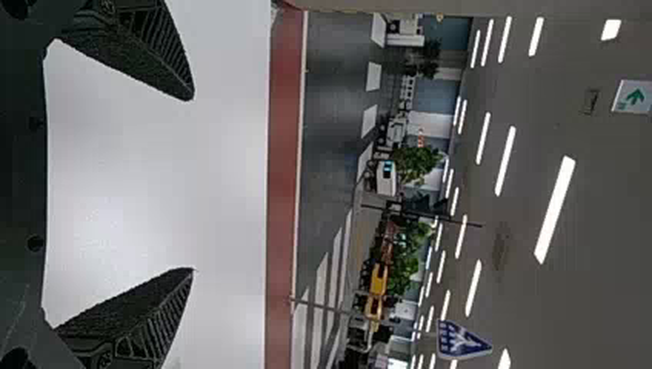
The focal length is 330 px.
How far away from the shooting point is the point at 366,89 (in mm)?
6584

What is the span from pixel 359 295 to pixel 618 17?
26.360 ft

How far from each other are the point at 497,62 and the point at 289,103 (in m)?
6.909

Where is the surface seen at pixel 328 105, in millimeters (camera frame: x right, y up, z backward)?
(27, 972, -4161)

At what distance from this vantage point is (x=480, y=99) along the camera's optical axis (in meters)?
9.358

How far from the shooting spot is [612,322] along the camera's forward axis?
8.270 feet

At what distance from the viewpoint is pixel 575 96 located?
3.669 metres

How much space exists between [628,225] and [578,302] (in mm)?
913

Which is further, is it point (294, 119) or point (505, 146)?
point (505, 146)

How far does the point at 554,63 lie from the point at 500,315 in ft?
12.146

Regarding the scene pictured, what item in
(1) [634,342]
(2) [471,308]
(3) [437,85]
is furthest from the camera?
(3) [437,85]

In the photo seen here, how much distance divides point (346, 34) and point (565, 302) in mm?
4020

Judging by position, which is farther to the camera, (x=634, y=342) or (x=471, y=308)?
(x=471, y=308)

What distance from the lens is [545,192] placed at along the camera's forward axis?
13.440 ft

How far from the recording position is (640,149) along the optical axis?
250.6 centimetres

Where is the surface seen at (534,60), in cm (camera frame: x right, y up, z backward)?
(332.0, 195.5, -526.2)

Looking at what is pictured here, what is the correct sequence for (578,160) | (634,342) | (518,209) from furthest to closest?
(518,209) > (578,160) > (634,342)

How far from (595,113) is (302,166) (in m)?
2.949

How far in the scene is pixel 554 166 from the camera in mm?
3951

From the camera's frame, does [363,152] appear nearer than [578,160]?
No

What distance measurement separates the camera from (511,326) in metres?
4.500

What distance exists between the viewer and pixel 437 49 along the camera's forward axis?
13.664 metres

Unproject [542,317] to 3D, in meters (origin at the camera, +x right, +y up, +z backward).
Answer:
(2.403, -1.497, -3.671)
